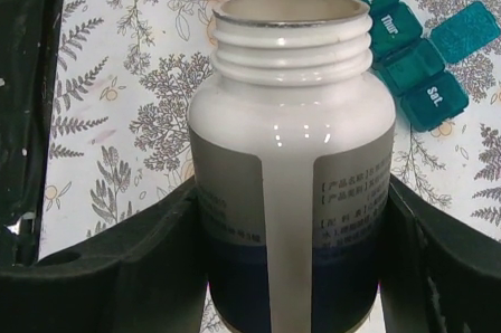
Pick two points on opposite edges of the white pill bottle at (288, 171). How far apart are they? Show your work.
True size ~ 4.6 cm
Opposite edges: (193, 162), (388, 181)
Apparent size = sqrt((388 - 193)**2 + (181 - 162)**2) = 196 px
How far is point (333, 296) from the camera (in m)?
0.11
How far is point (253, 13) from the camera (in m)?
0.10
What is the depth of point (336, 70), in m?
0.09
